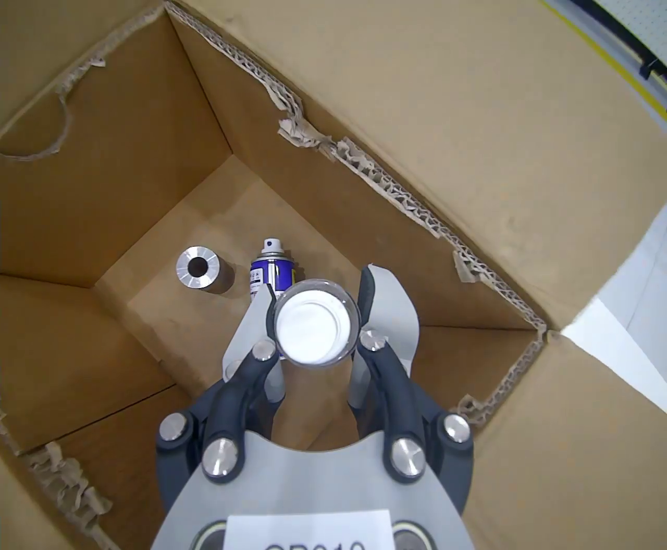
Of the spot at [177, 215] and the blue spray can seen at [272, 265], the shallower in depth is the blue spray can seen at [272, 265].
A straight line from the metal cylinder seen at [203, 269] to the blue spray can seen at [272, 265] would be 6.5 cm long.
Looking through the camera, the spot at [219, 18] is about 13.9 cm away.
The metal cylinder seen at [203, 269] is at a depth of 23.8 cm.
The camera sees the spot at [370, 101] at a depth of 13.0 cm.
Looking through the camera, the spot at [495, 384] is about 12.5 cm away.
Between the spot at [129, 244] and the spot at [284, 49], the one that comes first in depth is the spot at [284, 49].
